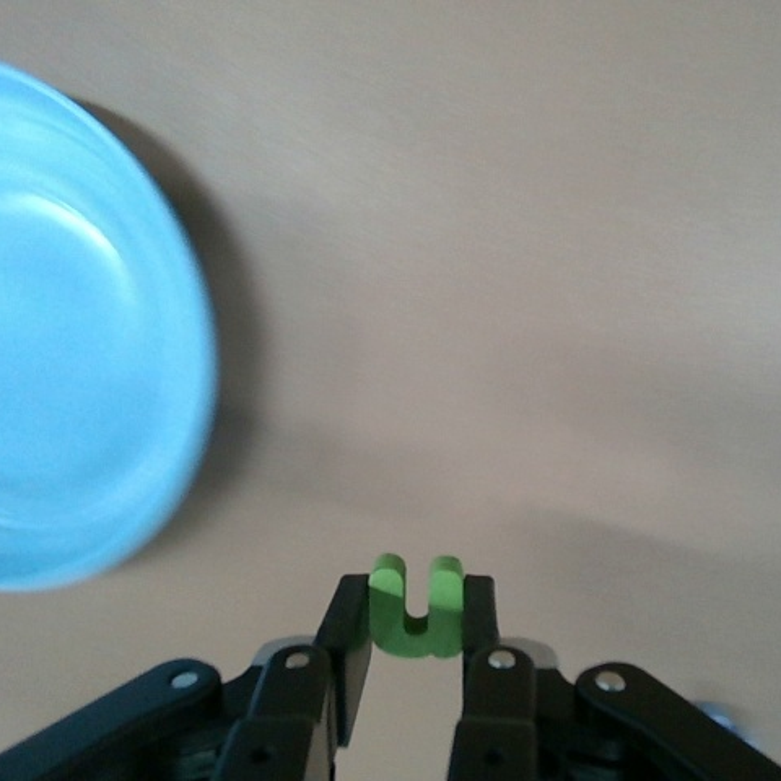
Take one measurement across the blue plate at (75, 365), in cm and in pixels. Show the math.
Physical size ≈ 17.2 cm
Opposite edges: (72, 103), (72, 580)
Apparent size = 580 - 103 = 477 px
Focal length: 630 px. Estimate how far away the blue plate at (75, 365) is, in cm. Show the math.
Distance = focal length × physical size / apparent size = 630 × 17.2 / 477 = 22.7 cm
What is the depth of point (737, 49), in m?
0.210
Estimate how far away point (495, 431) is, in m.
0.243
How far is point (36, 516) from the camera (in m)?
0.259
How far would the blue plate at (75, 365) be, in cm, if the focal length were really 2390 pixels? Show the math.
Distance = focal length × physical size / apparent size = 2390 × 17.2 / 477 = 86.2 cm
